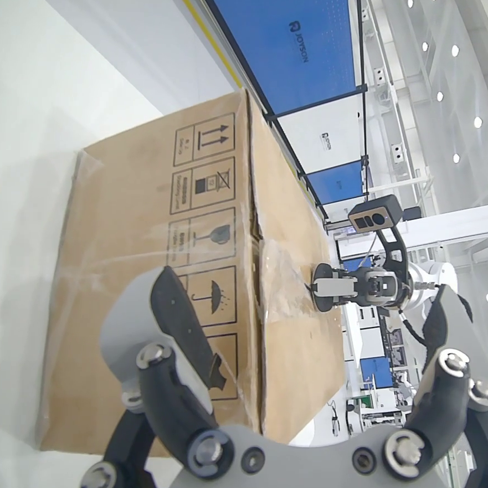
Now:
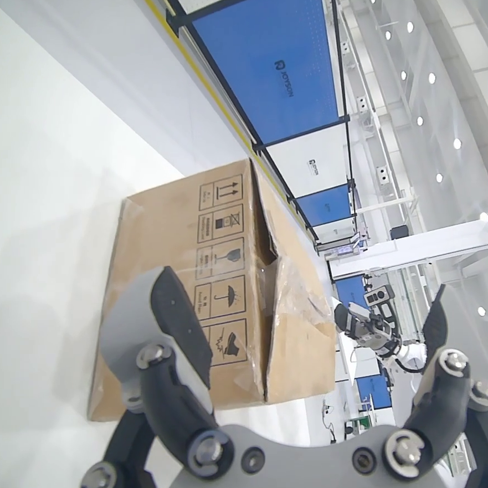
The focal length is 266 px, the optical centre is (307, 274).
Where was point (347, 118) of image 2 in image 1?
[364, 88]
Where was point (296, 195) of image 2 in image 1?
[306, 171]
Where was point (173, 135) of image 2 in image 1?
[176, 100]
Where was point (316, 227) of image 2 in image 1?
[326, 206]
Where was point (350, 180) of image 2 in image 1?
[363, 156]
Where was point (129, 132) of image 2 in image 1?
[104, 69]
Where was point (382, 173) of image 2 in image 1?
[397, 151]
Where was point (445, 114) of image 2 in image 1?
[467, 89]
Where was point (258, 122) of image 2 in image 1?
[269, 89]
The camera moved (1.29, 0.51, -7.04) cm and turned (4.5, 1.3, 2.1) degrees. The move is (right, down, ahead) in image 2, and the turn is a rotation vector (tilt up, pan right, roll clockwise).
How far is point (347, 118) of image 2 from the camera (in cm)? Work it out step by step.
Match in image 1: (364, 88)
Lens distortion: too large to triangulate
Estimated depth ≈ 276.4 cm
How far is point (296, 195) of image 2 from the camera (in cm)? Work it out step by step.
Match in image 1: (306, 171)
Lens distortion: small
Without the rotation = (306, 171) rotated by (-4.5, -1.3, -2.1) degrees = (297, 195)
Parallax in x = 297 − 296 = 1 px, too small to triangulate
Estimated depth ≈ 393.7 cm
